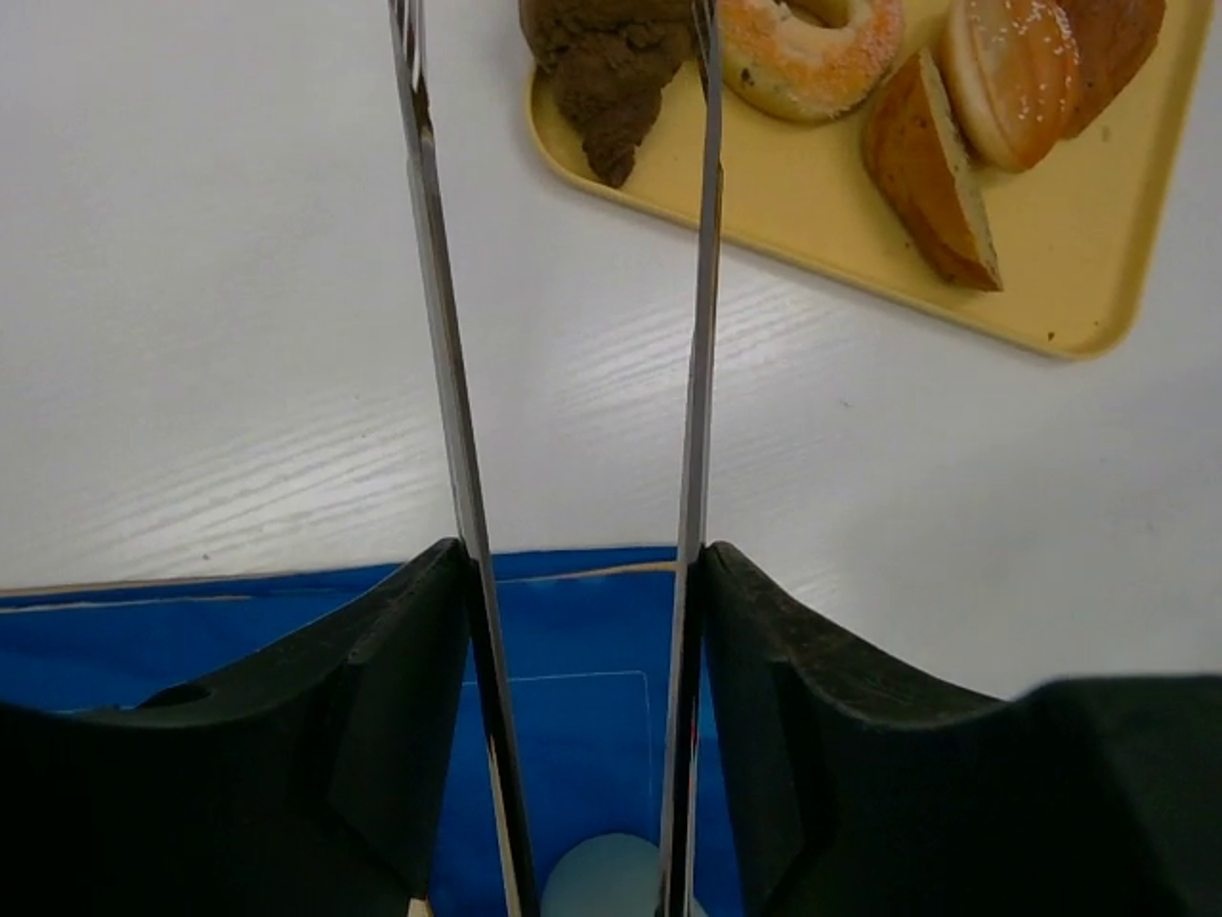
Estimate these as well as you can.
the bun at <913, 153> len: 91 millimetres
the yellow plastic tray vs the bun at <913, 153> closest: The bun
